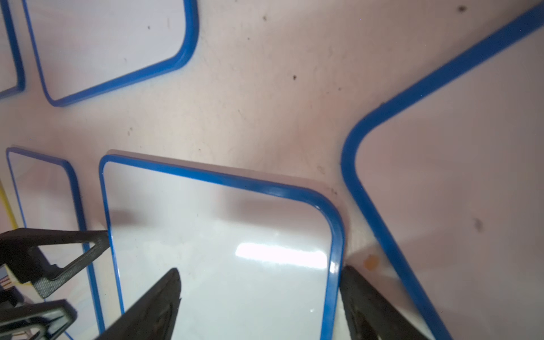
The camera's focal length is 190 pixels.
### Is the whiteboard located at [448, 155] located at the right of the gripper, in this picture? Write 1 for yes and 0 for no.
1

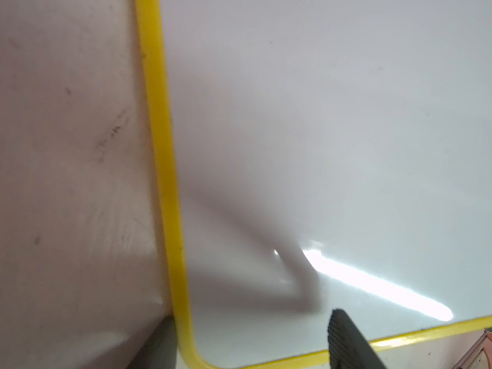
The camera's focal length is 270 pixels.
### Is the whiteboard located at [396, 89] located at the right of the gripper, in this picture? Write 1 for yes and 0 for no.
1

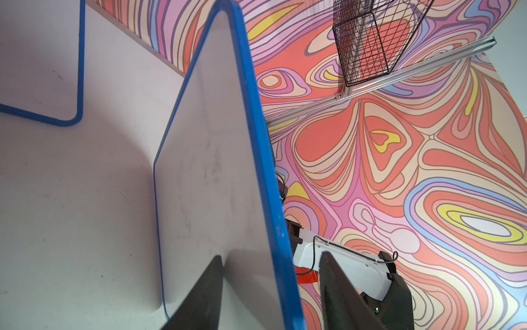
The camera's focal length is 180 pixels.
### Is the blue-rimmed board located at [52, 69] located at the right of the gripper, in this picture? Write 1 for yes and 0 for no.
0

